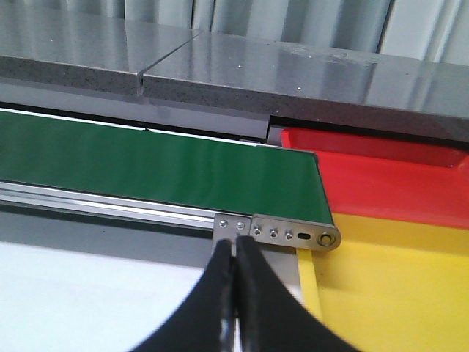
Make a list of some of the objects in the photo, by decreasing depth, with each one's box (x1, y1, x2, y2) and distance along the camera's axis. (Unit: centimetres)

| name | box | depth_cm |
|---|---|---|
| red tray | [281, 128, 469, 229] | 57.0 |
| yellow tray | [298, 213, 469, 352] | 35.8 |

